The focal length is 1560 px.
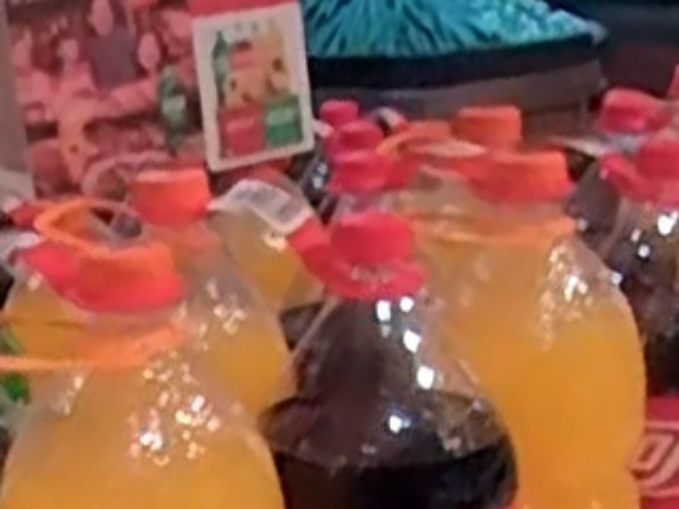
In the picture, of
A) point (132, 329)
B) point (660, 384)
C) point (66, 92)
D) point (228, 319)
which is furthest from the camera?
point (66, 92)

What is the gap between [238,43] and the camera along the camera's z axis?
101.2cm

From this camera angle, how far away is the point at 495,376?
653mm

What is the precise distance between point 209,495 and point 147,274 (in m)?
0.072

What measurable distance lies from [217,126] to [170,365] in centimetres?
53.9

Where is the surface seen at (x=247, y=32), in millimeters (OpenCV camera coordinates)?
(-60, -143, 1011)

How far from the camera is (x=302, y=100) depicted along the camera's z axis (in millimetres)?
1057

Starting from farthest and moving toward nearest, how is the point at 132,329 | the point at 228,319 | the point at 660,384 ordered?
the point at 660,384 → the point at 228,319 → the point at 132,329

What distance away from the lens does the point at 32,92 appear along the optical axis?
36.42 inches

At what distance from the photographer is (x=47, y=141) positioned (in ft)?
3.062

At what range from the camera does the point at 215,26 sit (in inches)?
39.31

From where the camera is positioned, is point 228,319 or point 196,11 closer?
point 228,319

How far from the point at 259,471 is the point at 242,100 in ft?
1.779

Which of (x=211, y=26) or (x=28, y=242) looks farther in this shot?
(x=211, y=26)

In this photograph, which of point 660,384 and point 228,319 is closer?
point 228,319

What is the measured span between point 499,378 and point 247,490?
0.179m

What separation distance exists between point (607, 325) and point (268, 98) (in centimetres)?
42.8

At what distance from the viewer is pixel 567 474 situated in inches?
26.15

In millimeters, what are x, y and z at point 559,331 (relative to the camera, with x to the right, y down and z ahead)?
(89, 32, 643)

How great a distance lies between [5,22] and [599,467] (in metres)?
0.470

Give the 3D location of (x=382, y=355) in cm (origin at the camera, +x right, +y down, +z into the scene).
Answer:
(1.6, 3.8, 58.4)

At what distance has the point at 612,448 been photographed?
0.671m

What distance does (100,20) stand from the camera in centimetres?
95.0
